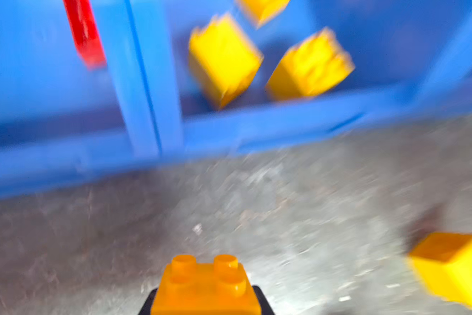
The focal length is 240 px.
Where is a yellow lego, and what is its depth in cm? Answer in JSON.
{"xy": [205, 313], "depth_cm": 7.1}
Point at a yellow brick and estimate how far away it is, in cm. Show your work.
Pixel: (224, 59)
Edges: (195, 78), (247, 38)
Apparent size = sqrt((247 - 195)^2 + (78 - 38)^2) = 66 px
Actual size ≈ 4.2 cm
Depth = focal length * actual size / apparent size = 240 * 4.2 / 66 = 15.3 cm
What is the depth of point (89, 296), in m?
0.158
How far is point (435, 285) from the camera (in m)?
0.167
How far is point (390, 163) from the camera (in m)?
0.191
